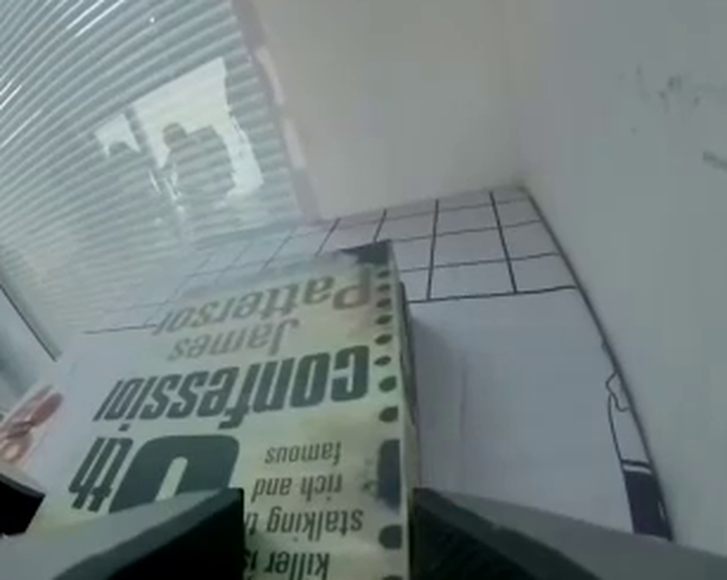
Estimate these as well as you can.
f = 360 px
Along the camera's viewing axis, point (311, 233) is 480 mm out.
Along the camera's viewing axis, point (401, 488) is 94 mm out.
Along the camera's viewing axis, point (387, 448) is 104 mm out.
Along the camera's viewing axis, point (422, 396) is 209 mm out.
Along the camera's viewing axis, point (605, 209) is 195 mm out.
